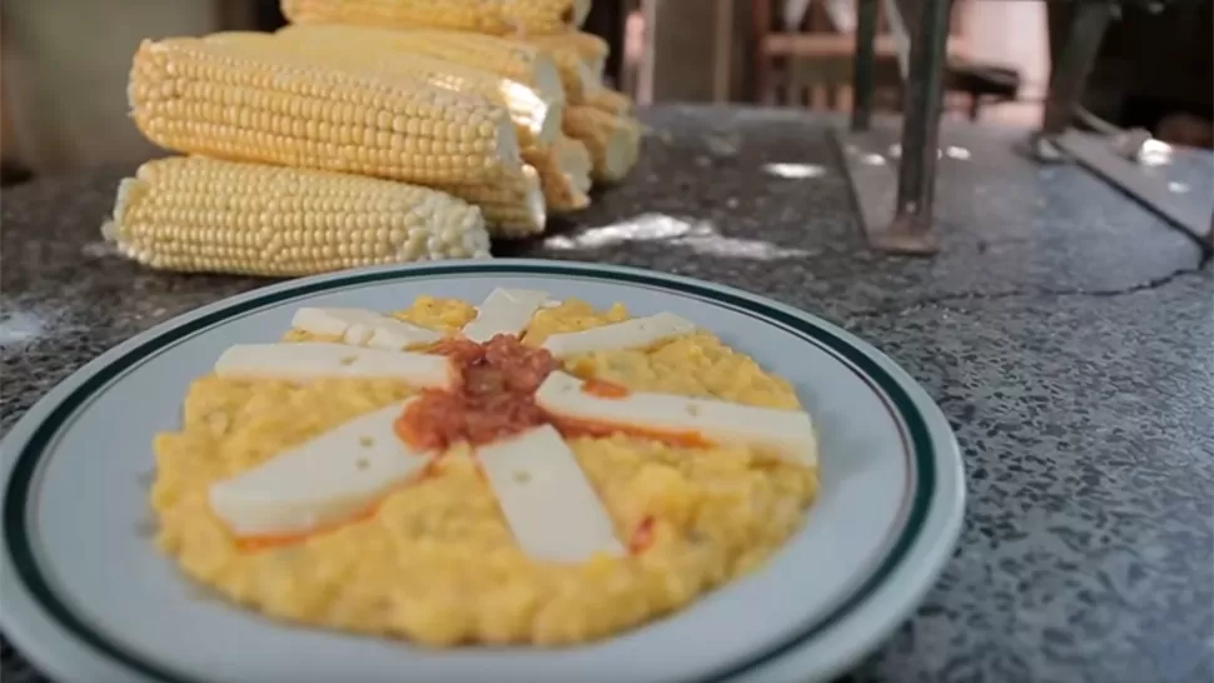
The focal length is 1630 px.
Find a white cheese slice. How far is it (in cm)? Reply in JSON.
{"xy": [686, 417], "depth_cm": 44.6}
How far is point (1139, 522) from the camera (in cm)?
46.3
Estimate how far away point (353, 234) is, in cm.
61.2
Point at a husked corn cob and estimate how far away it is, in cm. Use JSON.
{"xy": [316, 113], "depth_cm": 62.4}
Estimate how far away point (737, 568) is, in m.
0.41
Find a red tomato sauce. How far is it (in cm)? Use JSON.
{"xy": [479, 395], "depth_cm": 46.2}
